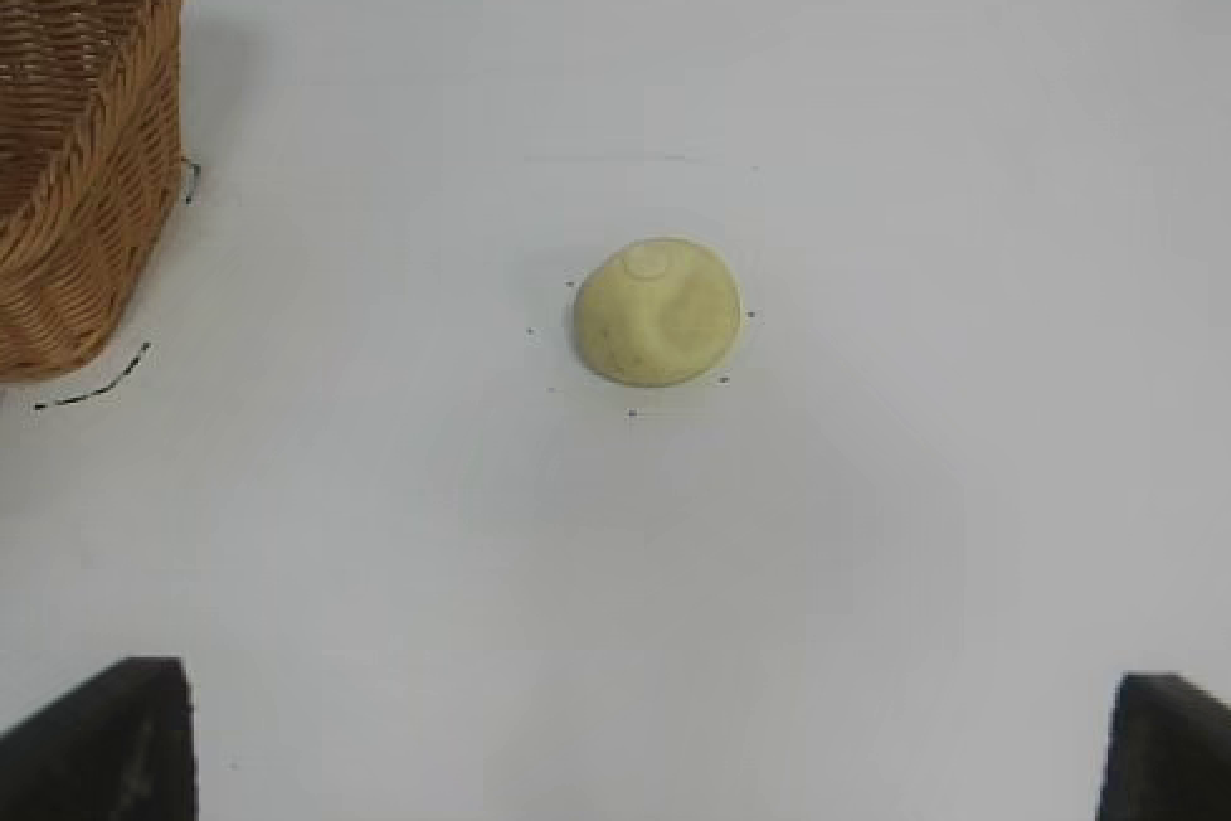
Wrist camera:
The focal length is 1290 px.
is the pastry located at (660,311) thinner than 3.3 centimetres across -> No
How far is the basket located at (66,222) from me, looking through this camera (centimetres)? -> 46.2 centimetres
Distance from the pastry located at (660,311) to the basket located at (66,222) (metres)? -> 0.214 metres
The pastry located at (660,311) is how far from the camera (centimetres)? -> 48.1 centimetres
